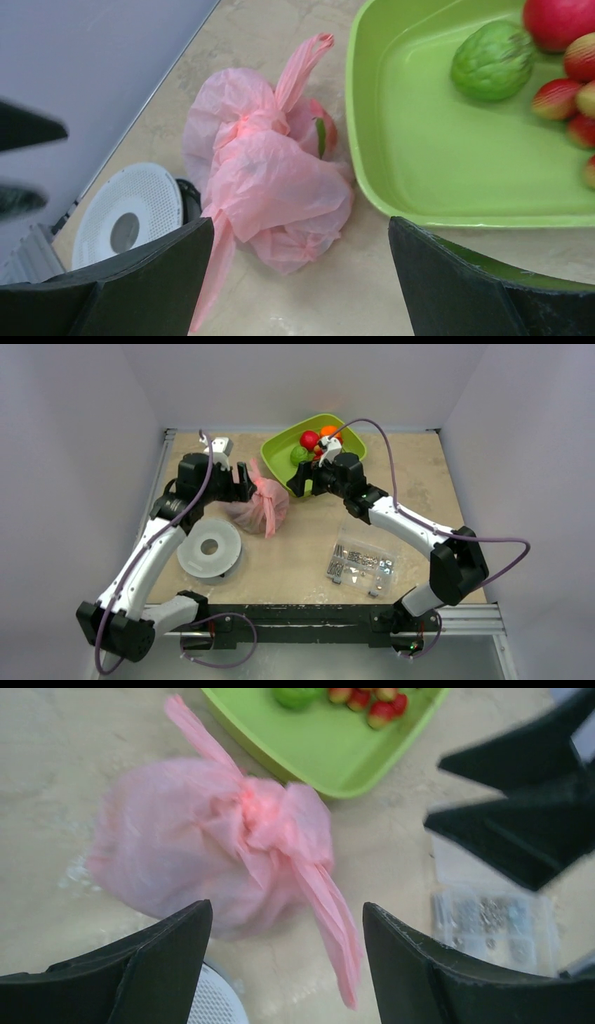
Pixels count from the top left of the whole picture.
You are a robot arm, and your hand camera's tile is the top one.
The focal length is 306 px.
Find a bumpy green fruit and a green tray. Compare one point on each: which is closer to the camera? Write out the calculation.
Bumpy green fruit: at (495, 59), depth ≈ 27.3 cm
Green tray: at (421, 140), depth ≈ 34.4 cm
Depths: 27.3 < 34.4
Closer to the camera: bumpy green fruit
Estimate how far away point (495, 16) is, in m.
0.35
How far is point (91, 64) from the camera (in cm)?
54.8
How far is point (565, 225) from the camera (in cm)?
20.4
